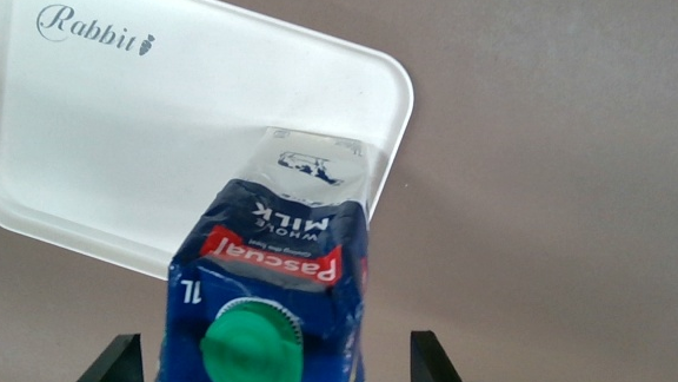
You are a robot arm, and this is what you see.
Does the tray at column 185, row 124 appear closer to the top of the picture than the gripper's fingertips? Yes
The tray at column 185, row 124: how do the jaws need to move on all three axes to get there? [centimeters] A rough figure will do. 8 cm to the left, 8 cm up, 18 cm forward
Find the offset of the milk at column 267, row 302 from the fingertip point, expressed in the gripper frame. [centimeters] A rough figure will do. 0 cm to the left, 2 cm up, 2 cm back
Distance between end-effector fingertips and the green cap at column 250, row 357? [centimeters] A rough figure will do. Approx. 3 cm
